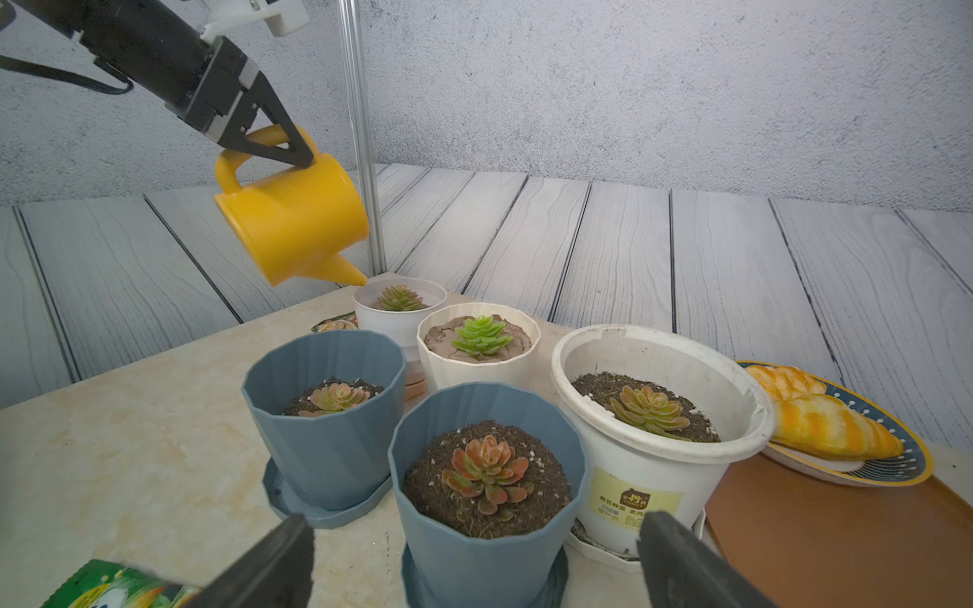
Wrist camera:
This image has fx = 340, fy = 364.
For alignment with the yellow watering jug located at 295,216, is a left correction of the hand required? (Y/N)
Y.

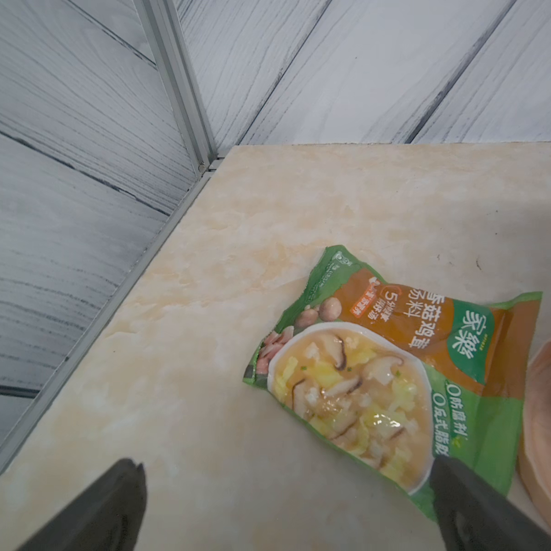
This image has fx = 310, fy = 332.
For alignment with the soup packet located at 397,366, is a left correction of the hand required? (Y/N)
N.

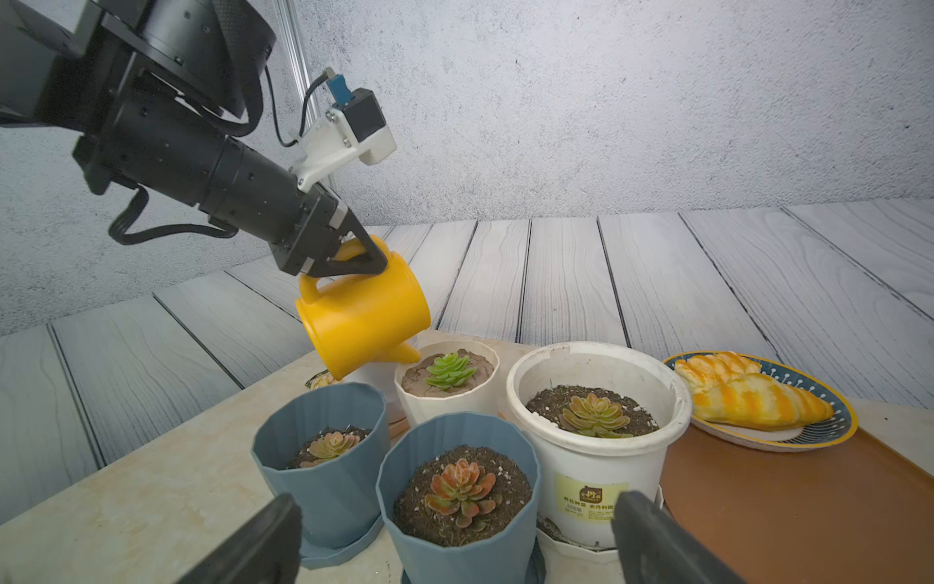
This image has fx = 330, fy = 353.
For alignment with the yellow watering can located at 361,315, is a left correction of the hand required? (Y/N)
Y.

